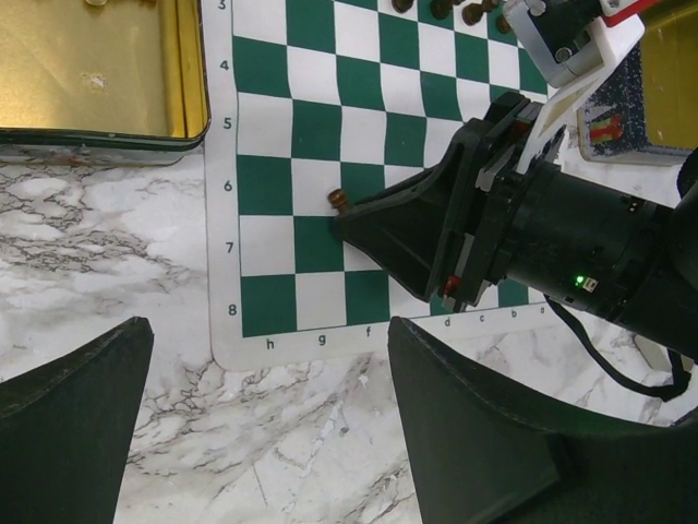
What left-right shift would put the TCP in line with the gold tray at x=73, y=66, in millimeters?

Left by 106 mm.

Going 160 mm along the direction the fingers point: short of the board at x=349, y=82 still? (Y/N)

Y.

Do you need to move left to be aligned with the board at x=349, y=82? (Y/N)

N.

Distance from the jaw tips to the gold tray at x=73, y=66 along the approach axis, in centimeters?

15.9 cm.

